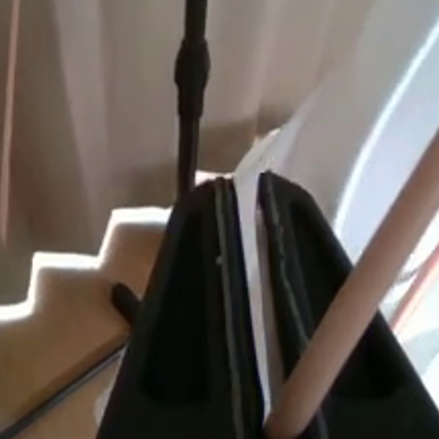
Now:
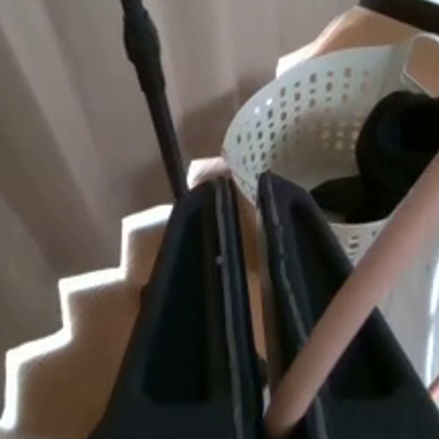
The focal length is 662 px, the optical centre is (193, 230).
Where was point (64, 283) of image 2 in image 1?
[38, 257]
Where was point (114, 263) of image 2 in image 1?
[94, 250]
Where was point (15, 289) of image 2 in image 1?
out of view
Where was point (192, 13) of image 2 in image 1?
[237, 35]
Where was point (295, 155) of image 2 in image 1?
hidden
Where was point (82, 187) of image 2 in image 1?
[85, 175]
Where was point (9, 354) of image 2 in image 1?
out of view
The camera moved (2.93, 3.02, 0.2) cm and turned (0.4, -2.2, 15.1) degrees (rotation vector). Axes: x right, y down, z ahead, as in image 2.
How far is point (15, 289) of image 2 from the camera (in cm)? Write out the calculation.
Same point in image 1: out of view, so can't triangulate
Depth ≈ 106.9 cm
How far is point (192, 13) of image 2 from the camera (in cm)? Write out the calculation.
Same point in image 1: (237, 35)
Lens distortion: small
Corrected for the turn = (237, 35) rotated by (-0.4, 2.2, -15.1) degrees = (210, 32)
Disparity in y = 32 − 13 = 19 px
Pixels from centre = 32 − 230 = -198 px
Depth = (focal length × move down − pixels from centre × move ahead) / disparity = (662 × 3.02 − (-198) × 0.2) / 19 = (1999.24 − (-39.6)) / 19 = 2038.84 / 19 = 107.3 cm
